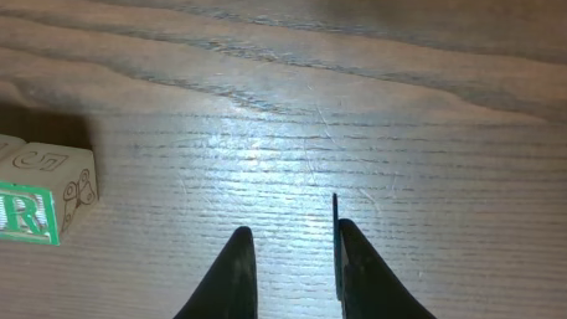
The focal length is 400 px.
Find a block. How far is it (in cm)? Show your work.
Pixel: (37, 189)
Endpoints: (33, 241), (43, 144)
Size in the image = √((43 − 33)² + (241 − 144)²) = 98 px
Actual size ≈ 3.9 cm
Distance from the camera = focal length × actual size ÷ size in the image = 400 × 3.9 ÷ 98 = 15.9 cm
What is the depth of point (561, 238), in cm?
17.0
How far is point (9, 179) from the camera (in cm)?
15.1
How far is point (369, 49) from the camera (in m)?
0.147
